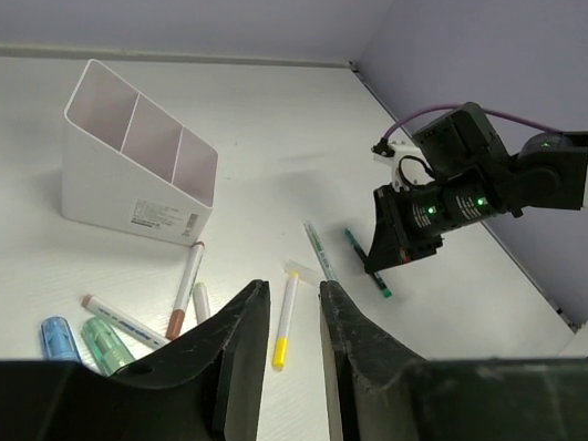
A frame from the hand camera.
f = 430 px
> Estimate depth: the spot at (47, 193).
46.3 centimetres
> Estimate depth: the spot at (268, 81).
78.7 centimetres
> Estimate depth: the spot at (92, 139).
37.4 centimetres
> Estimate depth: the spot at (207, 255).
50.0 centimetres
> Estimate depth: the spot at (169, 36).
71.5 centimetres
